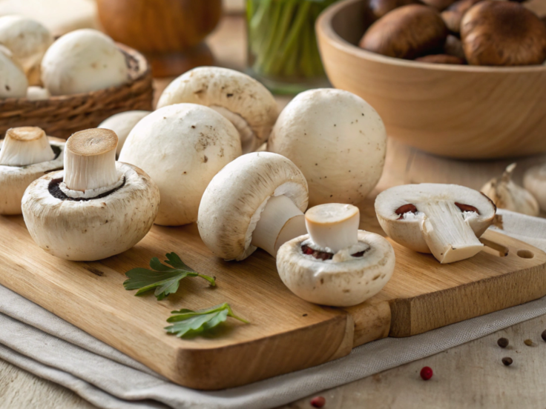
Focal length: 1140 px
How long is the parsley leaf seen at x=162, y=277 physically?
1.4in.

Jaw opening for the white button mushroom seen at x=91, y=201?
Probably around 2.0in.

What's the camera's distance to the glass jar?
I'd estimate 29.5in.

Distance of the white button mushroom seen at x=91, y=201 from the lens?
Roughly 18.2in from the viewpoint.

From this vantage point, how far off is the parsley leaf seen at x=162, y=277?
It's about 17.9in away.

